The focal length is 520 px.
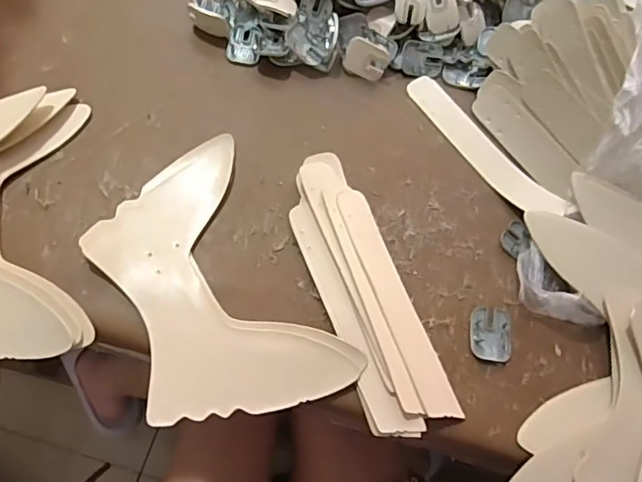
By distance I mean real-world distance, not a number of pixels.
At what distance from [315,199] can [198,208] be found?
0.091m

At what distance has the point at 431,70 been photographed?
50.0 centimetres

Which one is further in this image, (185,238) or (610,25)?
(610,25)

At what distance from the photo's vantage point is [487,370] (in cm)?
39.0

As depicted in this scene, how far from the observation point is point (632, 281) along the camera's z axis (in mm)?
407

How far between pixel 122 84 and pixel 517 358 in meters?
0.393

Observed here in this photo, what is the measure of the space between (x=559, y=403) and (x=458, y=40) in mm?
340

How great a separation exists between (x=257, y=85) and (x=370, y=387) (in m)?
0.280

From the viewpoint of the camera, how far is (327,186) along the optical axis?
417 millimetres

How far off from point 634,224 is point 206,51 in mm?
395

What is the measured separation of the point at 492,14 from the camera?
0.528 meters

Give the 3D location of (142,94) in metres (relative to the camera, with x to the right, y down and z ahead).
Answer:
(-0.154, -0.126, 0.448)

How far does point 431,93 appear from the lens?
19.18 inches

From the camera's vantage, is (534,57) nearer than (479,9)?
Yes

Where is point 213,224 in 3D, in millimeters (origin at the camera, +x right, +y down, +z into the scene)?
(-85, -13, 409)

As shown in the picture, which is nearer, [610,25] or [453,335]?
[453,335]

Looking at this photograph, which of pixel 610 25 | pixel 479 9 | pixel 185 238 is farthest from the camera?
pixel 479 9

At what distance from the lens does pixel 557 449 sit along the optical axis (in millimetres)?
363

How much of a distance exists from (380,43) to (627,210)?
0.842 feet

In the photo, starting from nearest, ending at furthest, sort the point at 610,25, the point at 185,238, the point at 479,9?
the point at 185,238, the point at 610,25, the point at 479,9

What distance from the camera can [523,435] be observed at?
0.372 meters

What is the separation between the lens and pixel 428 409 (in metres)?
0.358

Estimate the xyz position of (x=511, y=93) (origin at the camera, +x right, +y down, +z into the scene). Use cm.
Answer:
(17.0, -13.2, 47.3)
